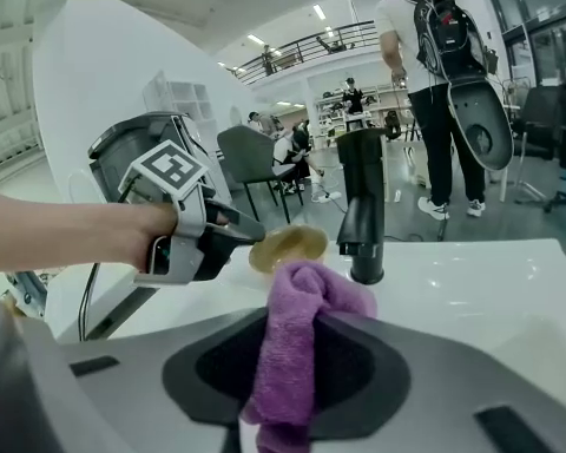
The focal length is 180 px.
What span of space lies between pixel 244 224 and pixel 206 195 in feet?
0.214

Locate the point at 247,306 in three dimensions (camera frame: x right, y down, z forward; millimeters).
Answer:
(-48, 106, 223)

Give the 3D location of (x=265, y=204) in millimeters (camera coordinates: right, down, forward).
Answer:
(-178, -226, 1827)

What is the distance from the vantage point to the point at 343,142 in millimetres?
146

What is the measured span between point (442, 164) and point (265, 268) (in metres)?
1.079

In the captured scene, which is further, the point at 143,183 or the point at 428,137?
the point at 428,137

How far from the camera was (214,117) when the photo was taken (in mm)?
2238

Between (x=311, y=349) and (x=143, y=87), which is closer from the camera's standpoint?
(x=311, y=349)

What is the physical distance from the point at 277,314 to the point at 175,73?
2725mm

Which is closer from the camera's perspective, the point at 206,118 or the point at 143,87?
the point at 143,87

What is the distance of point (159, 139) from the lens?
769 mm

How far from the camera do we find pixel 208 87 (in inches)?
82.51

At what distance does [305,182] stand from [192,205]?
205.4 cm

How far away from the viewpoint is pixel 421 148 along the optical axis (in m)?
1.121

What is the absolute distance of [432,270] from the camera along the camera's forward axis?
0.176 m

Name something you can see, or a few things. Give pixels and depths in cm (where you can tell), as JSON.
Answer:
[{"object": "cloth", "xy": [295, 362], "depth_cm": 8.6}, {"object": "person", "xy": [419, 72]}, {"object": "bowl", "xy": [288, 248], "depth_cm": 29.0}]

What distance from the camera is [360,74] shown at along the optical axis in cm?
316.4

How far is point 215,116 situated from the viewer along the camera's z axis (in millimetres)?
2263
